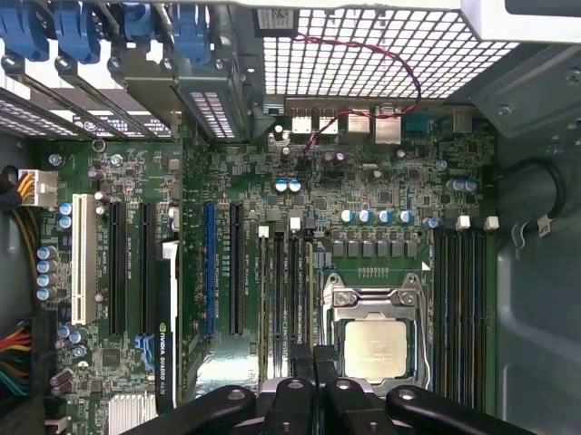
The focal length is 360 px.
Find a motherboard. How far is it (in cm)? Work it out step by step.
Position in the image: (229, 256)
Edge pixels: (43, 277), (485, 277)
Apparent size = 485 - 43 = 442 px
Actual size ≈ 30.5 cm
Depth = focal length × actual size / apparent size = 360 × 30.5 / 442 = 24.8 cm
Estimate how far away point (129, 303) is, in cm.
24.7
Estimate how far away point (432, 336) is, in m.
0.257
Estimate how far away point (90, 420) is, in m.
0.246
